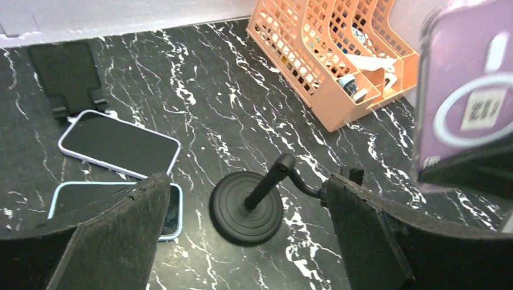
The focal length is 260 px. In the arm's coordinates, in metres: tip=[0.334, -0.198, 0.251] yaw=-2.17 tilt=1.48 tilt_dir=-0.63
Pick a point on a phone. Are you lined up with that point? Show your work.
Phone: pixel (102, 140)
Where the gripper would land if it went straight down: (193, 259)
Error right in the image: about -0.147 m
Error up in the image: about 0.146 m
Image right, in the arm's axes = (cos(yaw), sin(yaw)) = (cos(-2.17), sin(-2.17)) = (-0.564, -0.826)
Image up, in the arm's axes = (-sin(yaw), cos(yaw)) = (0.826, -0.564)
Move = error right * image right + error up * image up = -0.147 * (-0.564, -0.826) + 0.146 * (0.826, -0.564) = (0.204, 0.039) m
Goal = tip + move = (0.334, -0.198) + (0.204, 0.039) = (0.538, -0.159) m
Length of the move = sqrt(0.204^2 + 0.039^2) = 0.208 m
Lined up (within 0.02 m)? 0.208 >= 0.02, so no
